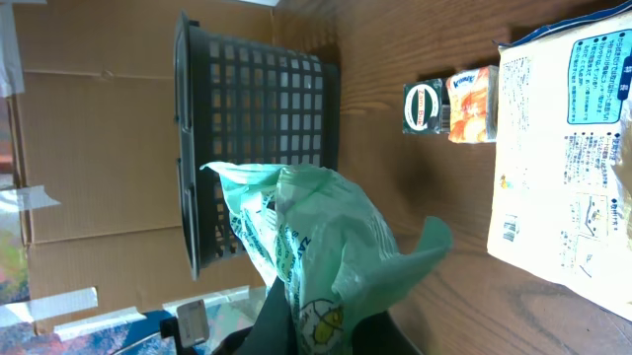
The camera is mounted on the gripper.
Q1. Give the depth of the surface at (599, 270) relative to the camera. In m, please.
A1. 0.218 m

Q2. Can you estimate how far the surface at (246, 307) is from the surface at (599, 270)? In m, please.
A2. 0.867 m

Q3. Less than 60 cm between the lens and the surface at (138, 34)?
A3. Nope

